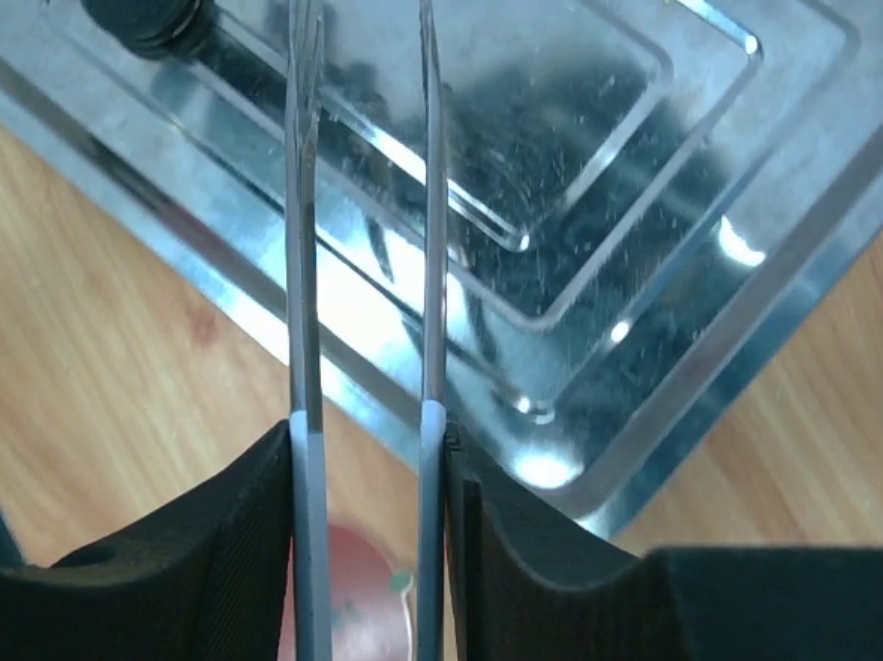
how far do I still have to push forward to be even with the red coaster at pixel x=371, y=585 1cm
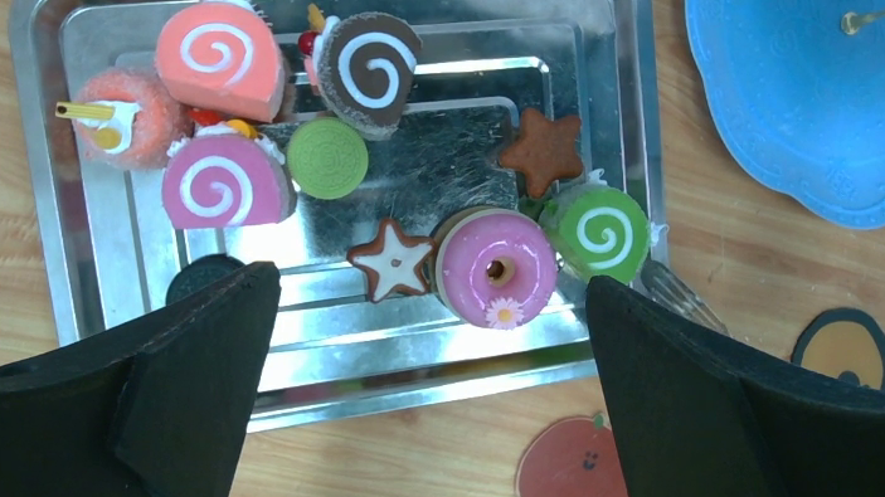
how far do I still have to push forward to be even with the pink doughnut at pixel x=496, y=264 10cm
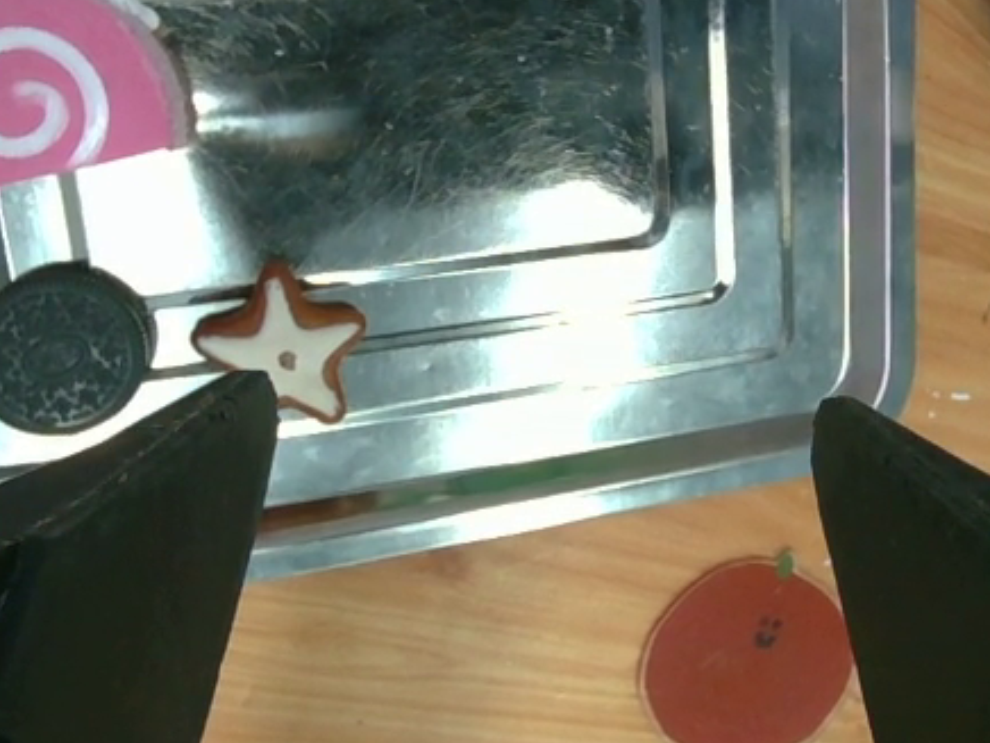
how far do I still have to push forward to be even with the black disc 8cm
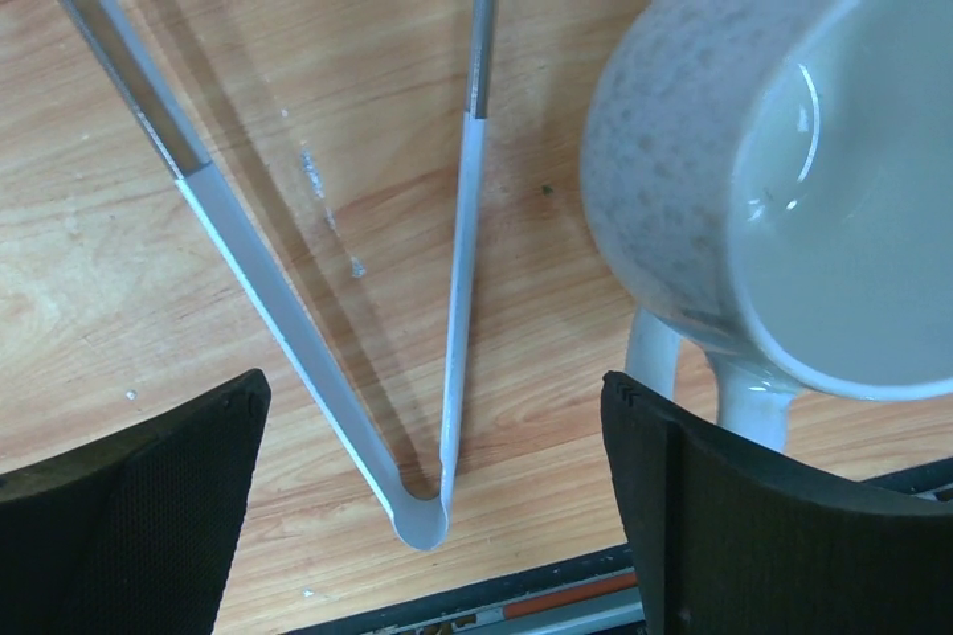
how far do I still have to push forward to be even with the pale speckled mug 6cm
